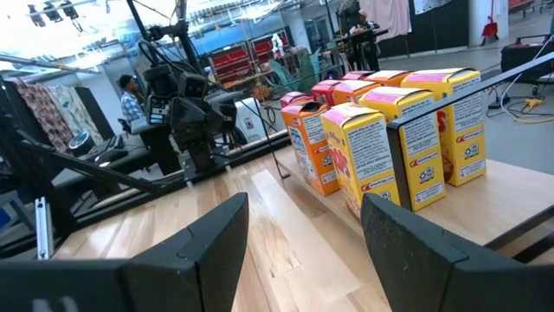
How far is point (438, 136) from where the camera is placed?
0.935ft

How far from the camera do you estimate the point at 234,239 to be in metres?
0.08

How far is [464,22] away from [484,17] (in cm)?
24.3

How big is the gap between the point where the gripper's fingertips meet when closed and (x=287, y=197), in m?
0.37

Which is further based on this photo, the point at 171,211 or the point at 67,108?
the point at 67,108

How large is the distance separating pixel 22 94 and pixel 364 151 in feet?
11.96

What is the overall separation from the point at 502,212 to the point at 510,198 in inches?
1.01

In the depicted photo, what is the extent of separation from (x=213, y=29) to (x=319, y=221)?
174.85 inches

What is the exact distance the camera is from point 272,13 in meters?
4.29

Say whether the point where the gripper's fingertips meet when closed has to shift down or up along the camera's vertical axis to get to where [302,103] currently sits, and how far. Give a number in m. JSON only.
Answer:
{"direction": "up", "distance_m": 0.092}

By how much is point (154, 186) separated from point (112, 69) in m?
4.49

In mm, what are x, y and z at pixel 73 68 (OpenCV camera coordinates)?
(-3041, -1314, 4136)

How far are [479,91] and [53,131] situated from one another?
12.321ft

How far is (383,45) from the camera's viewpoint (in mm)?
4574

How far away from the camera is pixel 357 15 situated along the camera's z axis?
356.5cm

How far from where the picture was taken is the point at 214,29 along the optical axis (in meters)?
4.21

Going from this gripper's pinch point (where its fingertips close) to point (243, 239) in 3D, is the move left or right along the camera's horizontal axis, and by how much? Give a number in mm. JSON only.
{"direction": "left", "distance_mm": 22}

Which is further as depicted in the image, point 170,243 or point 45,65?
point 45,65

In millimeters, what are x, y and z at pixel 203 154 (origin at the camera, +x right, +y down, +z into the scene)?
(-190, -7, 721)

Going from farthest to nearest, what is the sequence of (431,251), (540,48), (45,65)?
(45,65)
(540,48)
(431,251)

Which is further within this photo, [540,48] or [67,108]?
[67,108]

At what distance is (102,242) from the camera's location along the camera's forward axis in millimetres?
555

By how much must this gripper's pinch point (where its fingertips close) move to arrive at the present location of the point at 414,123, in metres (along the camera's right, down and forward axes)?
(0.120, -0.051, 0.161)

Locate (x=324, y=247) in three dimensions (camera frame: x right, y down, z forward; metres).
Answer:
(0.055, 0.108, 0.340)

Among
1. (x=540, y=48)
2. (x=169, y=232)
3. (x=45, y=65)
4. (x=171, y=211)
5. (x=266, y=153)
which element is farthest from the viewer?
(x=45, y=65)

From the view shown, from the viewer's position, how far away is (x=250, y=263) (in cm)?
35.4

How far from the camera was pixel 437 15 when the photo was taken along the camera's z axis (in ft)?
13.77
